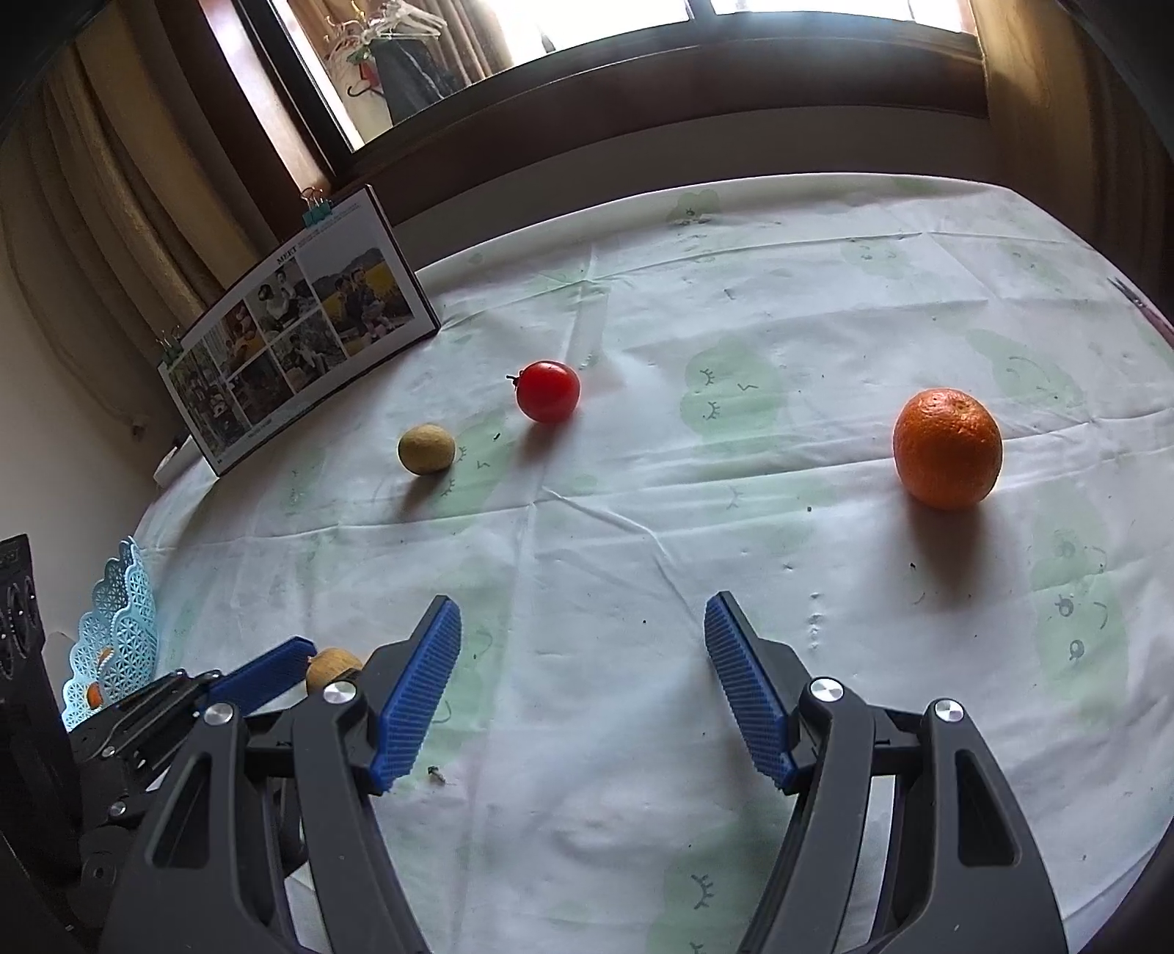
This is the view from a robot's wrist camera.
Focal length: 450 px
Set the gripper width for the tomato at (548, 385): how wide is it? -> 3 centimetres
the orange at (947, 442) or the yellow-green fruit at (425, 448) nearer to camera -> The orange
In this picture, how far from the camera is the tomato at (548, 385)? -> 19 centimetres
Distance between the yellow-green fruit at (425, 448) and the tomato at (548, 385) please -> 7 centimetres
